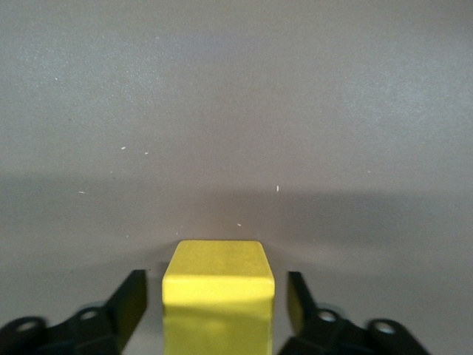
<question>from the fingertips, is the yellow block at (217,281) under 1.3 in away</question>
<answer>no</answer>
